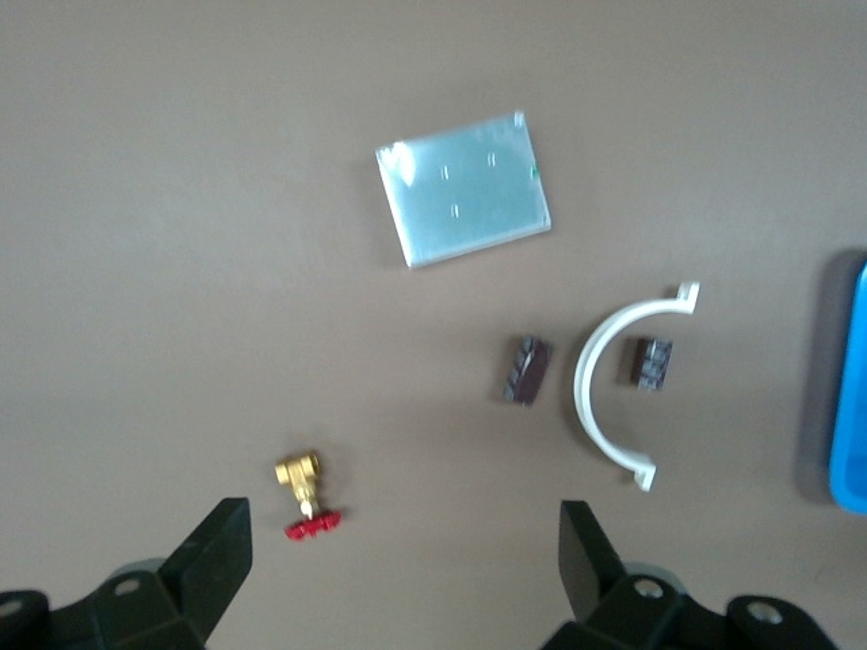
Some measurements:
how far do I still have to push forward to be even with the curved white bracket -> 32.7 centimeters
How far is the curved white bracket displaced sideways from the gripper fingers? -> 19.6 centimeters right
